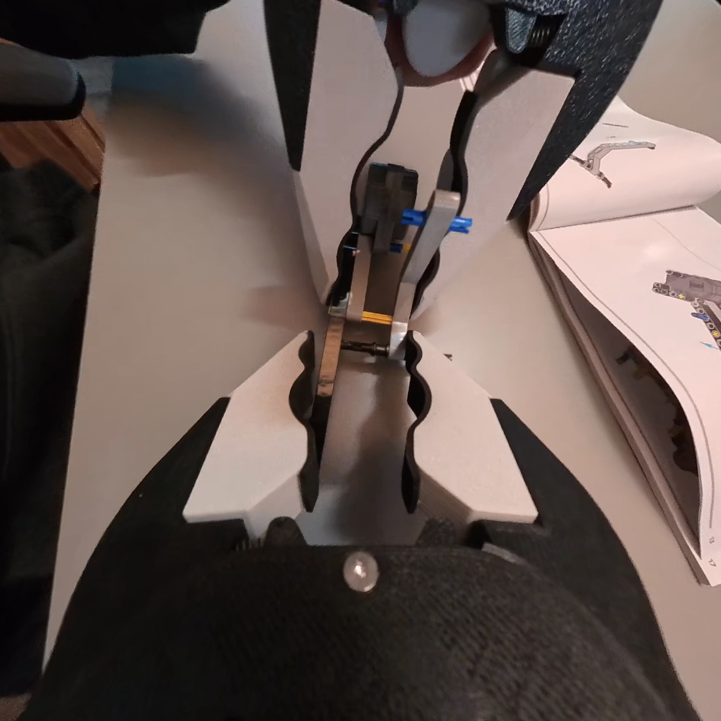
Measure the straight-line distance from the black pin @ 362,346 to the black beam @ 322,418.
Answer: Around 4.0 cm.
From where the camera is, is the white table @ 175,273 the more distant one compared to the black pin @ 362,346?
Answer: Yes.
Camera-wise, the black beam @ 322,418 or point 512,295, which is closer?
Answer: The black beam @ 322,418.
i need the depth for point 269,402
Answer: Around 9.0 cm.
How far away does the open instruction booklet @ 624,312 sit from the point where this was shot?
Answer: Around 15.6 cm.
Which object lies further away from the lens, point 362,183 or point 127,310?
Answer: Point 362,183.
Compute the norm of the vector from point 362,183 to the open instruction booklet @ 624,312.
Answer: Around 16.9 cm.
